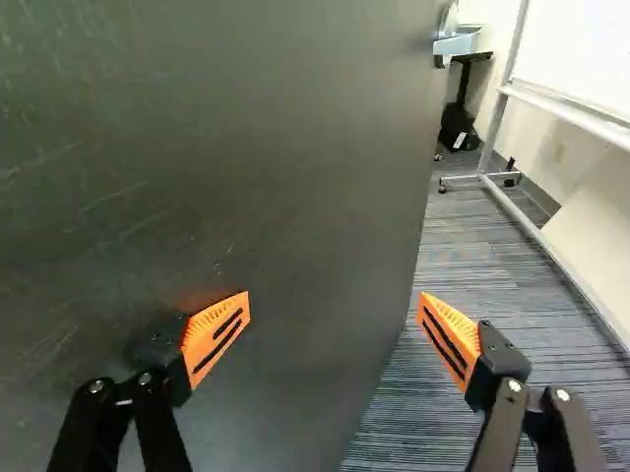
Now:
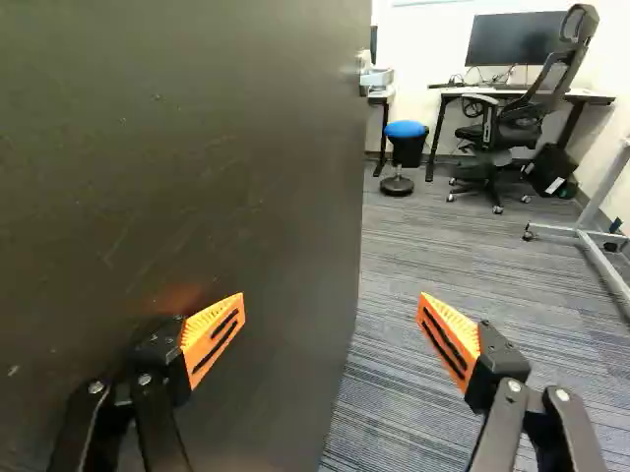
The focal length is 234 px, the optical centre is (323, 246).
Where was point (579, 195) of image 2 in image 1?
[481, 144]
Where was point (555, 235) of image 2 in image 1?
[464, 183]
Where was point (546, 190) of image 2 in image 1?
[454, 145]
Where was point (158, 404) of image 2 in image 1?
on the gripper
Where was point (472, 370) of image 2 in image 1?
on the gripper
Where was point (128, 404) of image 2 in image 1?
on the gripper
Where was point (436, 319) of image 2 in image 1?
on the gripper
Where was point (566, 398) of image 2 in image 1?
on the gripper
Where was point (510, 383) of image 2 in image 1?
on the gripper
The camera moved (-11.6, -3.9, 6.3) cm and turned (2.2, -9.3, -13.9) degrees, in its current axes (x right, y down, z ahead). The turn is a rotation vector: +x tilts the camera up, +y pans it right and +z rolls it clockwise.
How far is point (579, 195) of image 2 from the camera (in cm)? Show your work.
Match in image 1: (481, 144)
Lens distortion: too large to triangulate
Estimated depth: about 192.0 cm
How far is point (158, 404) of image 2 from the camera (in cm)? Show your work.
Match in image 1: it moves with the camera, so can't triangulate
Estimated depth: about 9.4 cm
